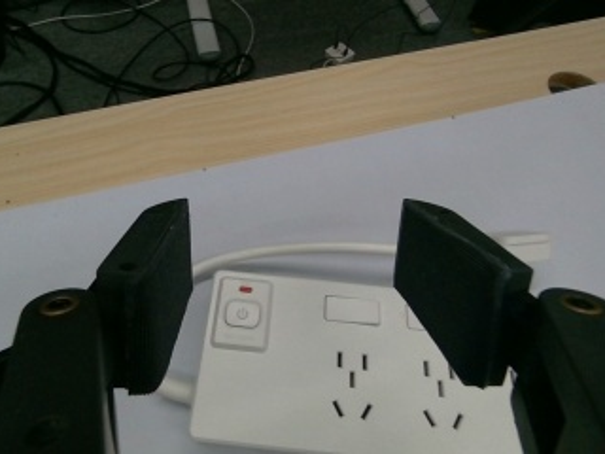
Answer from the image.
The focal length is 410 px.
Comparing the surface at x=339, y=52 and the power strip seen at x=341, y=377, the smaller distance from the camera belongs to the power strip seen at x=341, y=377.
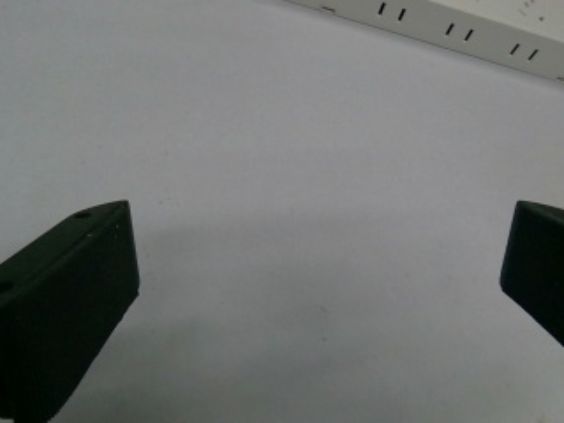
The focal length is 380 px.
Comparing the power strip seen at x=459, y=30 and the surface at x=80, y=96, the smaller distance from the camera belongs to the surface at x=80, y=96.
